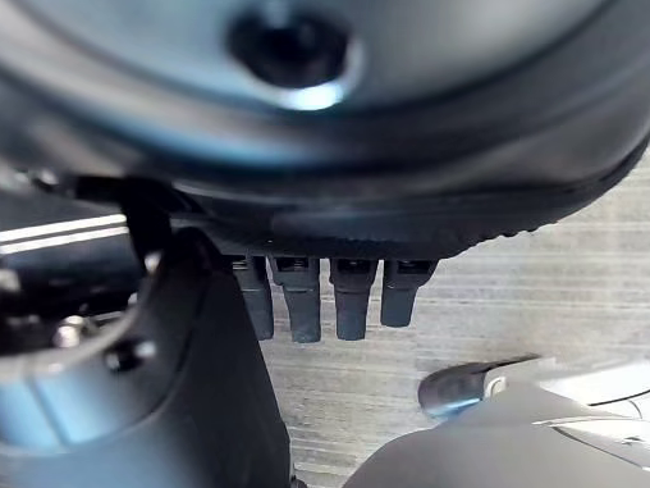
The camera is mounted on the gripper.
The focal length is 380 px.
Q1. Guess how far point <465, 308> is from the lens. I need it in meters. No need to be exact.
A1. About 0.56 metres.

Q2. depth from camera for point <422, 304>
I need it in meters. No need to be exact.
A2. About 0.58 metres.

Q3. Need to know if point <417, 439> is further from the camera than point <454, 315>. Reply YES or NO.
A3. NO.

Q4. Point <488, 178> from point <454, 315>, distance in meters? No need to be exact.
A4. About 0.54 metres.

